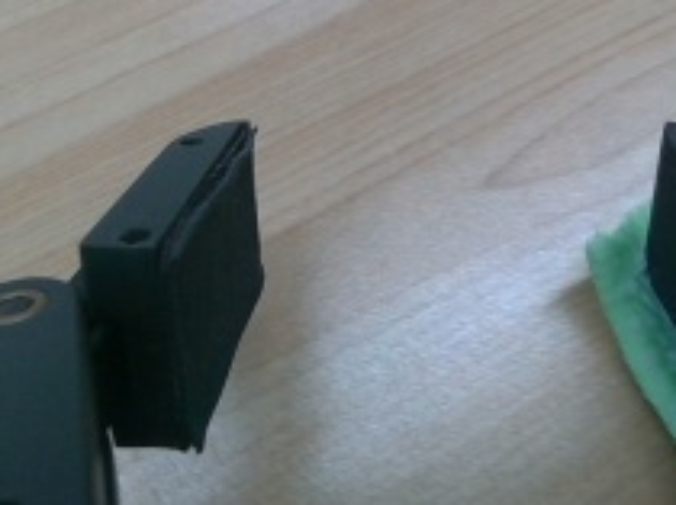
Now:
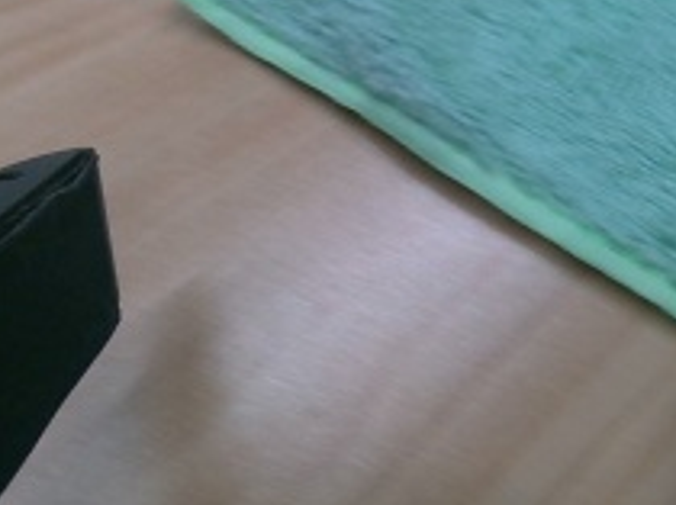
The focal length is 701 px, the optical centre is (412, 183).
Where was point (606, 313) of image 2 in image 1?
out of view
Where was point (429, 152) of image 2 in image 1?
out of view
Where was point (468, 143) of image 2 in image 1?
out of view
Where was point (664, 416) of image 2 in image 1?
out of view
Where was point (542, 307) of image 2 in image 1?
out of view
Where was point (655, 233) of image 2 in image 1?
out of view
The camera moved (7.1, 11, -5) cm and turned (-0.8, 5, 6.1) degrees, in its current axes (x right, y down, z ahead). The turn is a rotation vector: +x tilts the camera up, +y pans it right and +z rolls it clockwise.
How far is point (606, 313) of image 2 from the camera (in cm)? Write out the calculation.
Match in image 1: out of view, so can't triangulate
Estimated depth ≈ 11.5 cm
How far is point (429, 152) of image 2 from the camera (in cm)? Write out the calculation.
Match in image 1: out of view, so can't triangulate
Estimated depth ≈ 12.6 cm
